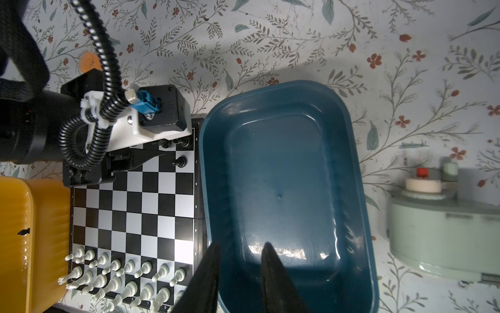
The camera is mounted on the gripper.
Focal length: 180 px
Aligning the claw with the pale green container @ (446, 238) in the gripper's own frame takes 18.2 centimetres to the right and 4.5 centimetres down.
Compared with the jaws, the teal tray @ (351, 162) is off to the right.
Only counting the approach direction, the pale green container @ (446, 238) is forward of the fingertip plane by 4.2 centimetres.
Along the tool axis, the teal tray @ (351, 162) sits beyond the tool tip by 8.3 centimetres.
